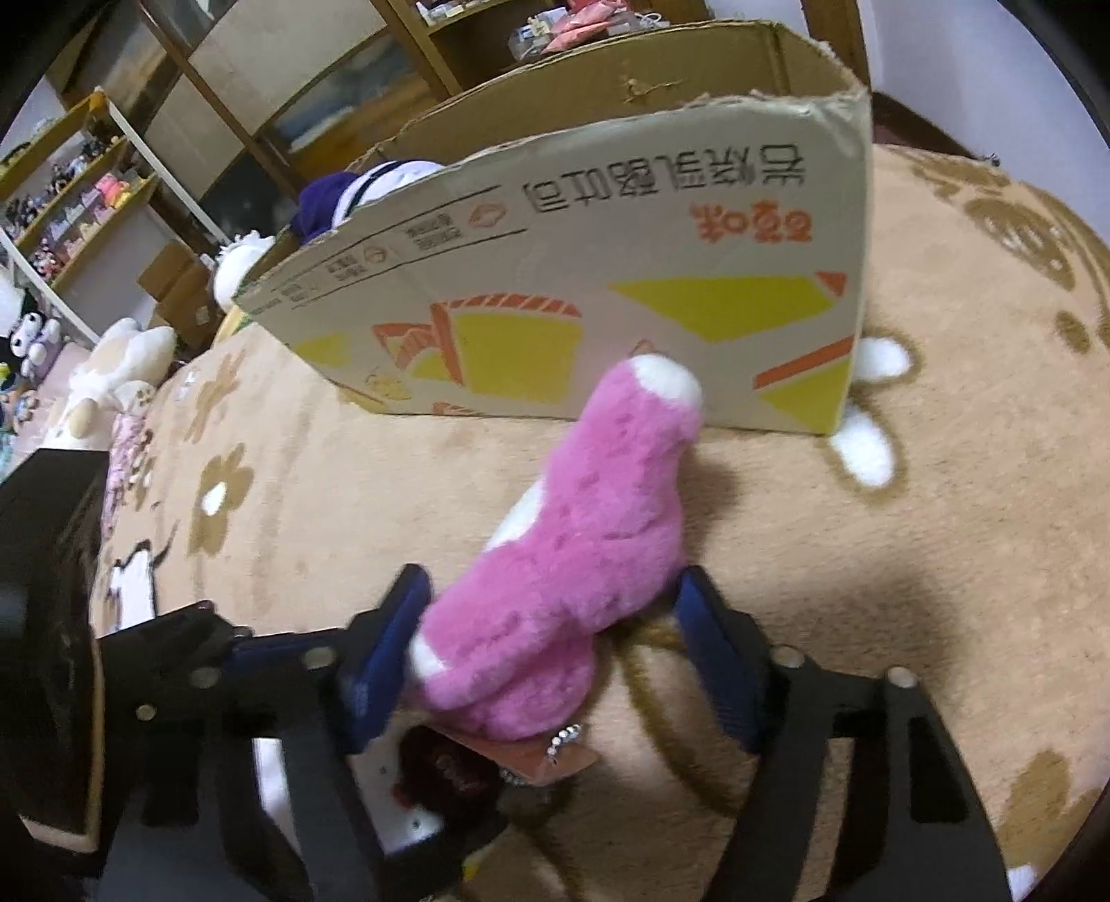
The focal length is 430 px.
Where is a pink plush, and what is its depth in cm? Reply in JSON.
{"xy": [591, 543], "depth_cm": 9.0}
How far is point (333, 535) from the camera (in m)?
0.199
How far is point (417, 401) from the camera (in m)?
0.196
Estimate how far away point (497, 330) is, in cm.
12.8
